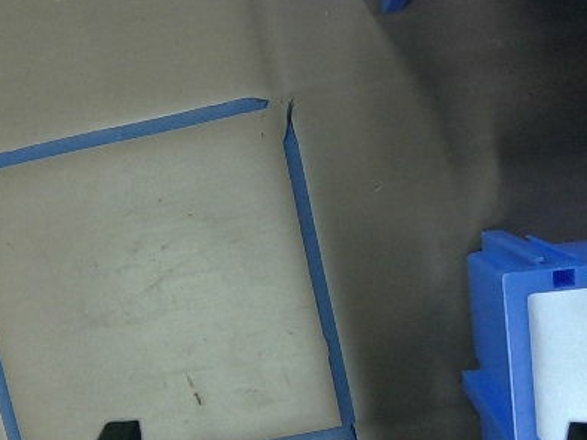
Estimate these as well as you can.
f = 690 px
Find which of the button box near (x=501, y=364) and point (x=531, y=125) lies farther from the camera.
Point (x=531, y=125)
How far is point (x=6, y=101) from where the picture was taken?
About 468 millimetres
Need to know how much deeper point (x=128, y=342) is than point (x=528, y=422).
About 142 millimetres
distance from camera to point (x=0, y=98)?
About 467 millimetres
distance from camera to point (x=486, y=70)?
About 452 millimetres
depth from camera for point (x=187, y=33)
About 457 millimetres
